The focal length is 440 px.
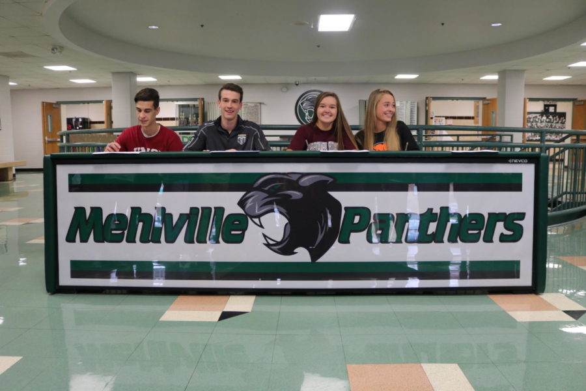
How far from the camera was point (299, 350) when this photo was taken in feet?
6.81

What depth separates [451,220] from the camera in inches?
111

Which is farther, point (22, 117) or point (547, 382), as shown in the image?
point (22, 117)

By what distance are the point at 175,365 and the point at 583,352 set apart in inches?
72.7

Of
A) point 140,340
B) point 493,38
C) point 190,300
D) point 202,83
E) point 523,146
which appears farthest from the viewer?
point 202,83

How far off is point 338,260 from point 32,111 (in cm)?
1813

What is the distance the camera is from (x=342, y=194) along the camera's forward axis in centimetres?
279

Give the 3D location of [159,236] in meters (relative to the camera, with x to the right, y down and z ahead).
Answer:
(-0.85, 0.26, 2.83)

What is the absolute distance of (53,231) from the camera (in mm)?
2869

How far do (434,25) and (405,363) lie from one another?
8725mm

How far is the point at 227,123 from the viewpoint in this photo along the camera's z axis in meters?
3.21

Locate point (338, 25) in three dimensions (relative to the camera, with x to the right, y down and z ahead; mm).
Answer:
(952, -3530, 9188)

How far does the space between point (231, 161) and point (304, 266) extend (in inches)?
31.9

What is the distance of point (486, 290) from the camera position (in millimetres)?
2848

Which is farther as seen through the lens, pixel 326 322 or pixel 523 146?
pixel 523 146

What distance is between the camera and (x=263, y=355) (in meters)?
2.02

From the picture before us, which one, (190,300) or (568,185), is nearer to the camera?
(190,300)

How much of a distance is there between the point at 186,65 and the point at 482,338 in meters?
12.1

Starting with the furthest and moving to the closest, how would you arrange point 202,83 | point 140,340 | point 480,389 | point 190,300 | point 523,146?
point 202,83
point 523,146
point 190,300
point 140,340
point 480,389

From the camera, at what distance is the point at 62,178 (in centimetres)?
288

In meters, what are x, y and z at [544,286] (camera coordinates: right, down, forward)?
(1.62, 0.59, 2.86)

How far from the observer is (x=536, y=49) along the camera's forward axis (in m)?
10.7

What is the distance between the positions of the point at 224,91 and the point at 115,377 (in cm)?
199
